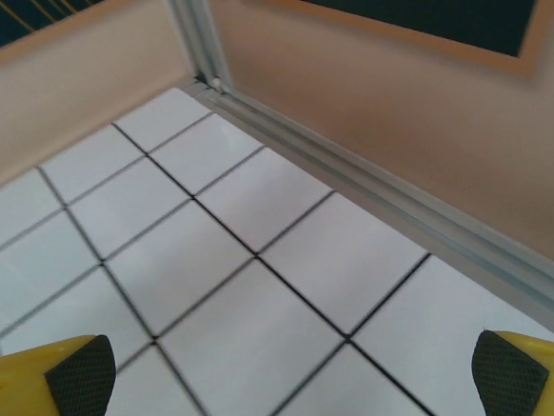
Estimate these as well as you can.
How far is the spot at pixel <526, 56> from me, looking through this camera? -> 23.7 cm
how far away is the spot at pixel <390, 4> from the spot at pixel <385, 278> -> 21.2 cm
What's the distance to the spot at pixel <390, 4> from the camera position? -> 29.2 cm
